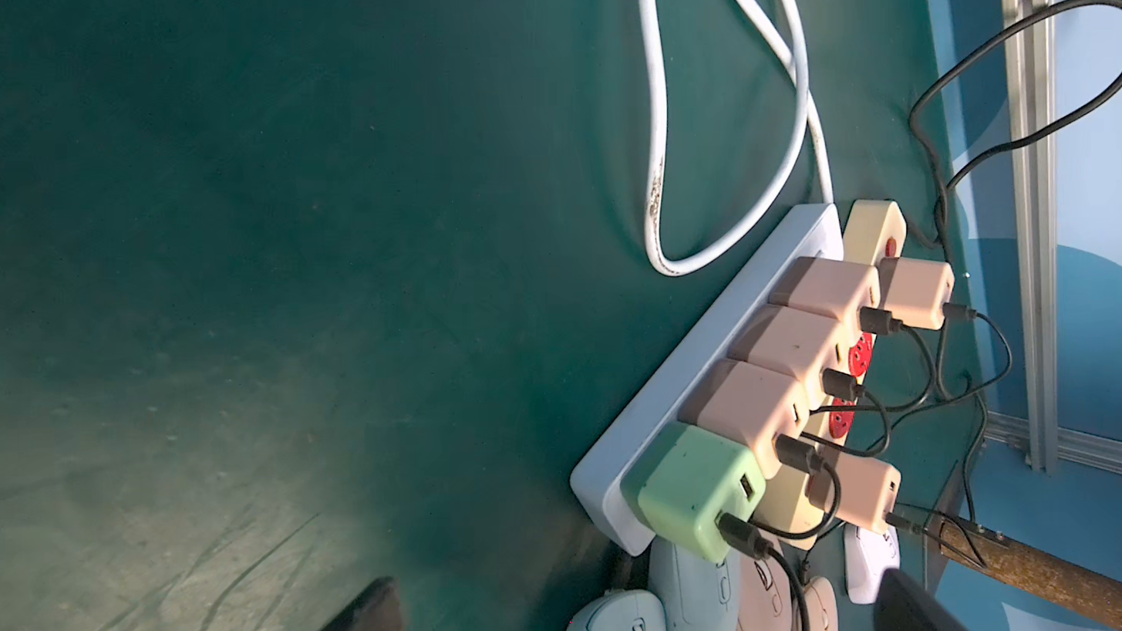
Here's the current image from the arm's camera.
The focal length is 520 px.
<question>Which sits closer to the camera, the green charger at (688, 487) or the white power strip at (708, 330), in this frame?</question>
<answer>The green charger is closer to the camera.</answer>
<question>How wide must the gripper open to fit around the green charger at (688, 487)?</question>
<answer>Something like 1.9 in.</answer>
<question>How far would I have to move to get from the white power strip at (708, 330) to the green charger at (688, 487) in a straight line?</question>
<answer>Best guess: 3.3 in.</answer>
